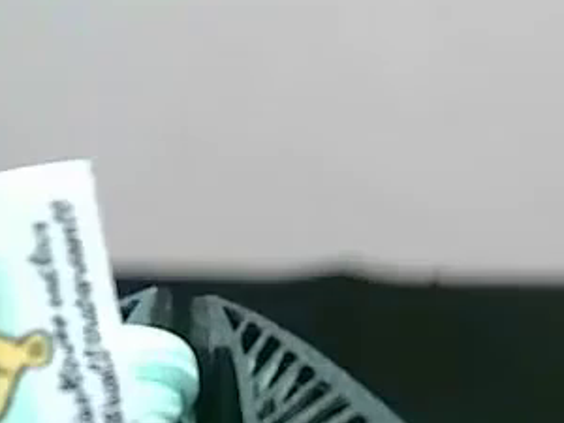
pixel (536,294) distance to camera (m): 0.447
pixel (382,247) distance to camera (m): 0.452
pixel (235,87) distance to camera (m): 0.403
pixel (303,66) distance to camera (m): 0.400
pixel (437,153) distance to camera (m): 0.428
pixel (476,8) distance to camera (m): 0.385
